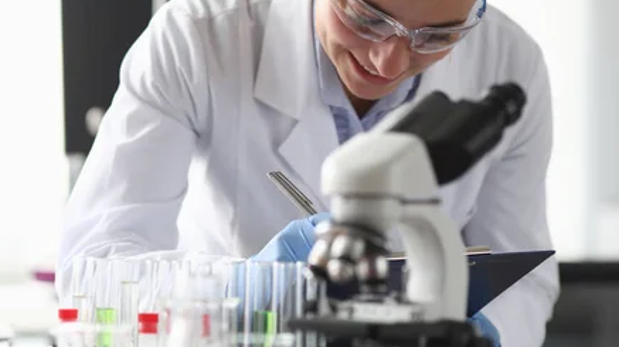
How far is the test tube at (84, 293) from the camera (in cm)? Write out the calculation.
Endpoints: (88, 256), (79, 322)
Physical size: about 5.9 cm
Size in the image = sqrt((88 - 79)^2 + (322 - 256)^2) = 67 px
Focal length: about 1930 px
Depth = focal length * physical size / size in the image = 1930 * 5.9 / 67 = 170.0 cm
